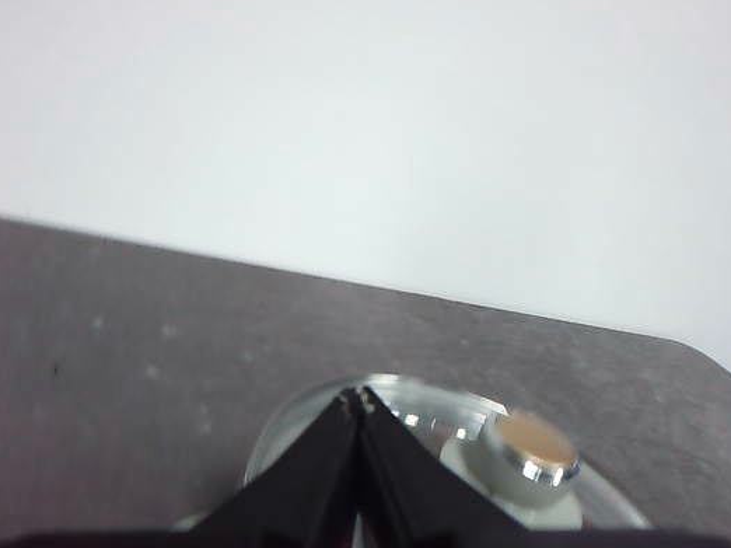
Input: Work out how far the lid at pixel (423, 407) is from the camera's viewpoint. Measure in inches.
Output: Approximately 15.7 in.
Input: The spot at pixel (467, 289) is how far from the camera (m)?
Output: Approximately 0.973 m.
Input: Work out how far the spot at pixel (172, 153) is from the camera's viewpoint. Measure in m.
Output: Approximately 0.745 m.
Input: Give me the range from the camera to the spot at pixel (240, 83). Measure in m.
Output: Approximately 0.732 m.
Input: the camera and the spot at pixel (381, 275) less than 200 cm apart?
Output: Yes.
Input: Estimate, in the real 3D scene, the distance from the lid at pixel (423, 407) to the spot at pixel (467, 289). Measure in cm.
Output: Approximately 59.0 cm.
